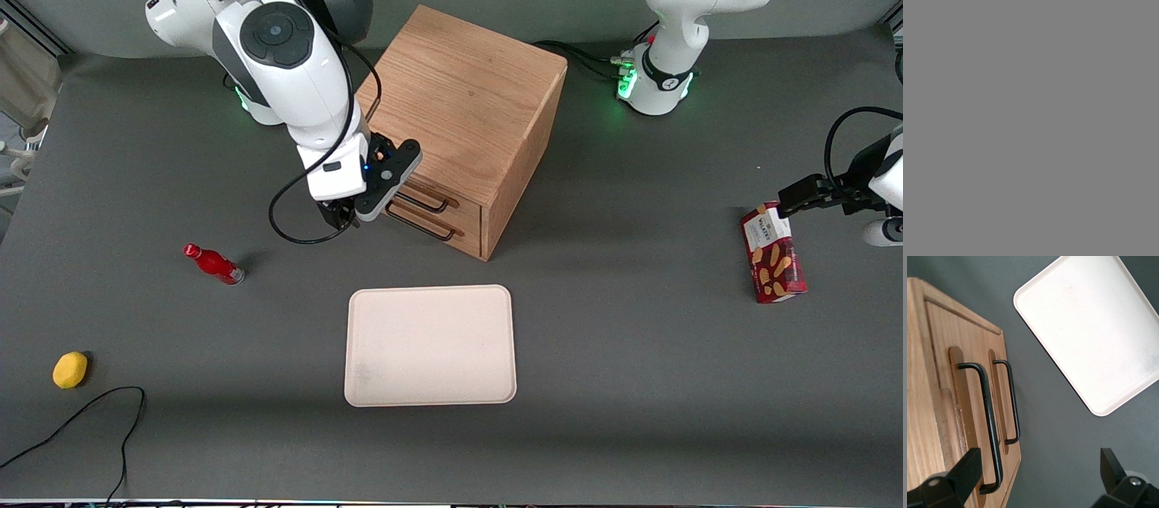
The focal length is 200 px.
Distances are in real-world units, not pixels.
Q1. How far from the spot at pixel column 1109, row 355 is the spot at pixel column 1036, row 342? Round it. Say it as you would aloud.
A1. Seven inches.

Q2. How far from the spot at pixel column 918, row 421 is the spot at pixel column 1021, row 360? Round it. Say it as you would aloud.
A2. Thirteen inches.

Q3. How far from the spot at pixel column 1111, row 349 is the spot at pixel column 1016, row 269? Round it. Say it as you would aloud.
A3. Twelve inches.

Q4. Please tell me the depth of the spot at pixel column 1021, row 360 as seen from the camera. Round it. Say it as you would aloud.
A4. Twenty inches.

